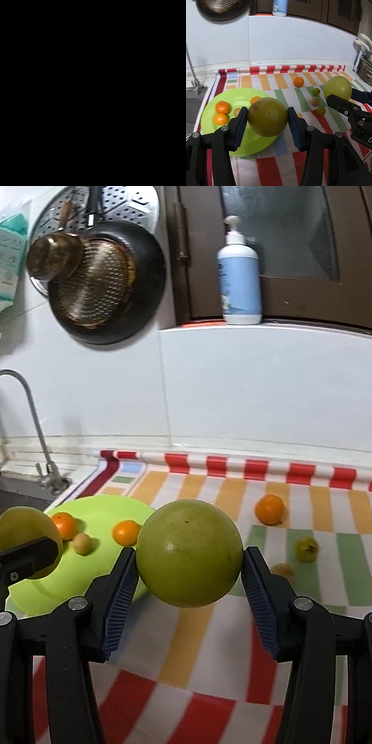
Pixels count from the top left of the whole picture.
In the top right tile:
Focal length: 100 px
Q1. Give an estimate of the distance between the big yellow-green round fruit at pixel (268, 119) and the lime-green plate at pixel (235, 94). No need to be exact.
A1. 10 inches.

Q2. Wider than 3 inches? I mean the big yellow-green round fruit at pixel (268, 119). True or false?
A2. False.

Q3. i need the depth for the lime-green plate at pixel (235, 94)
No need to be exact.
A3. 13 inches.

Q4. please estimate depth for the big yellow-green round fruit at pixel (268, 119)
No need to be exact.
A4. 4 inches.

